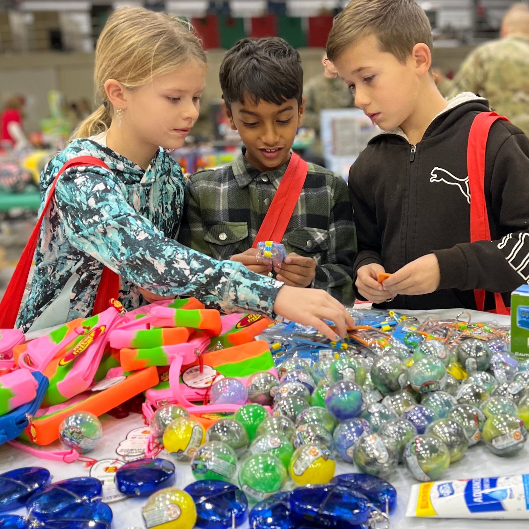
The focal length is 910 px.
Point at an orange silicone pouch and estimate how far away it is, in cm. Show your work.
Position in the image: (92, 405)
Edge pixels: (25, 438), (157, 373)
Apparent span = √((157 - 25)² + (438 - 373)²) = 147 px
Real span ≈ 16.1 cm
Distance = focal length · real span / apparent span = 910 · 16.1 / 147 = 99.7 cm
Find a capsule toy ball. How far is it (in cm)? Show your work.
Position in the image: (261, 476)
Edge pixels: (242, 490), (281, 462)
Apparent span = √((281 - 242)² + (490 - 462)²) = 48 px
Real span ≈ 4.5 cm
Distance = focal length · real span / apparent span = 910 · 4.5 / 48 = 85.3 cm
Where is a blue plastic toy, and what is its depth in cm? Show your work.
Position in the image: (144, 476)
Edge pixels: (116, 481), (174, 471)
Apparent span = √((174 - 116)² + (481 - 471)²) = 59 px
Real span ≈ 5.6 cm
Distance = focal length · real span / apparent span = 910 · 5.6 / 59 = 86.4 cm
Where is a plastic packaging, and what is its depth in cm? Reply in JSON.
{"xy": [498, 497], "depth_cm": 81.7}
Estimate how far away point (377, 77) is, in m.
1.29
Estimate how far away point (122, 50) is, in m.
1.23
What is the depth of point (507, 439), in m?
0.89
